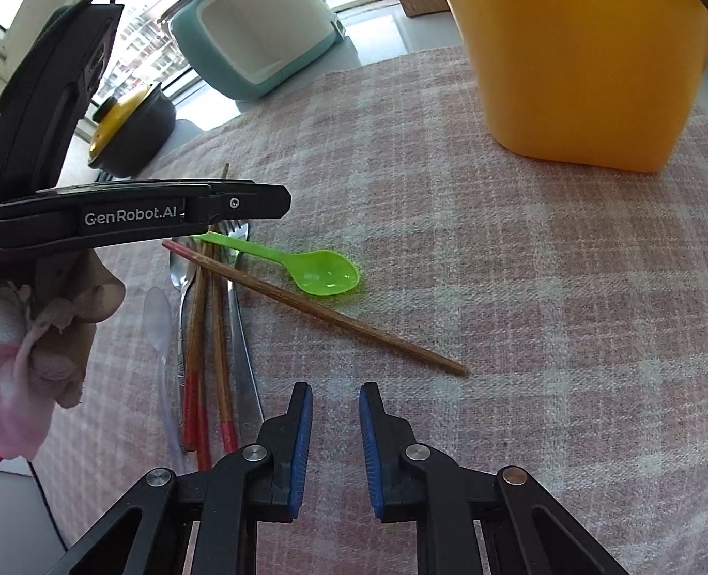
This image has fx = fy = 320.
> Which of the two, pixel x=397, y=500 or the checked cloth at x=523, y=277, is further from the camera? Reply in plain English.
Comparing how far pixel x=397, y=500 and the checked cloth at x=523, y=277 are from the camera, the farther is the checked cloth at x=523, y=277.
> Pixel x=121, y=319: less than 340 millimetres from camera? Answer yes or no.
Yes
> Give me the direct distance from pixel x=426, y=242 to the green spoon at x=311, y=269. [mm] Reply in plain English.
From pixel x=426, y=242 to the green spoon at x=311, y=269 it is 59 millimetres.
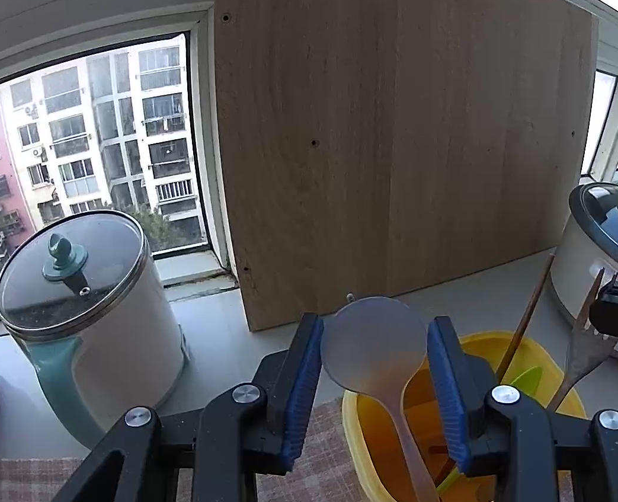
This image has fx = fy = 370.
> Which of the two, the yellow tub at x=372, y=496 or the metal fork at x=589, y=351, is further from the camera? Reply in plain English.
Comparing how far the yellow tub at x=372, y=496 and the metal fork at x=589, y=351 are from the camera, the farther is the yellow tub.
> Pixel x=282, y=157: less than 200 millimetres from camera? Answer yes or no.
No
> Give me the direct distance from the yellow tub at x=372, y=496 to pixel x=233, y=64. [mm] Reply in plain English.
From the yellow tub at x=372, y=496 to pixel x=233, y=64 it is 322 millimetres.
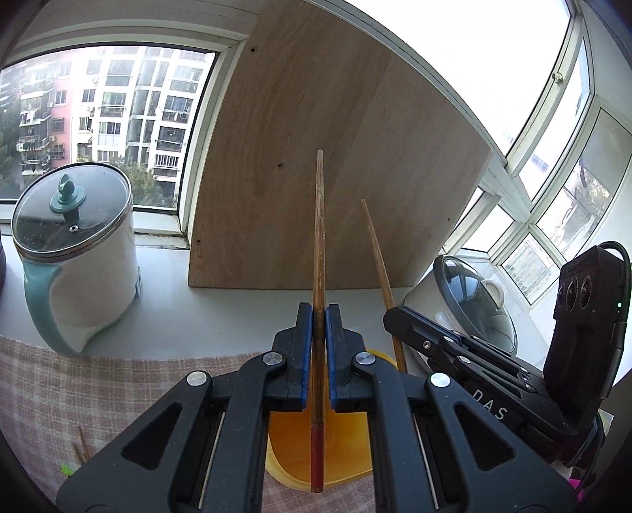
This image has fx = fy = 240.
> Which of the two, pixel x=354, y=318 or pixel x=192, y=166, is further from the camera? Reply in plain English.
Comparing how far pixel x=354, y=318 and pixel x=192, y=166 are from the camera, the farther is pixel x=354, y=318.
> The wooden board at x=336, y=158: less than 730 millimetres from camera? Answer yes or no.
Yes
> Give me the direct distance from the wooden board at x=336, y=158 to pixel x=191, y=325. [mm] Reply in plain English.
From the wooden board at x=336, y=158 to pixel x=191, y=325 it is 296 millimetres.
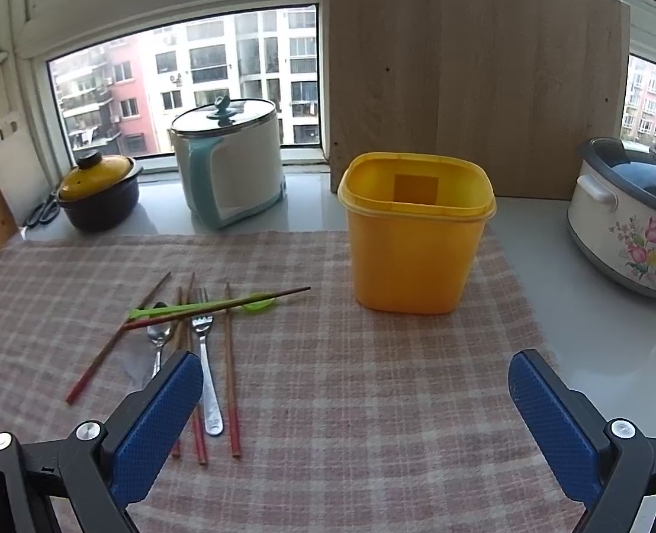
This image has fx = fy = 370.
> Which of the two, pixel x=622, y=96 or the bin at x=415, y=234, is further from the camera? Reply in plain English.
Comparing how far pixel x=622, y=96 and the bin at x=415, y=234 are from the camera, the farther is pixel x=622, y=96.
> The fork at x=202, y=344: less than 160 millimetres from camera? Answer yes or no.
No
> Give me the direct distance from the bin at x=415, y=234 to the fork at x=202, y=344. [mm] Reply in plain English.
From the bin at x=415, y=234 to the fork at x=202, y=344 it is 239 millimetres.
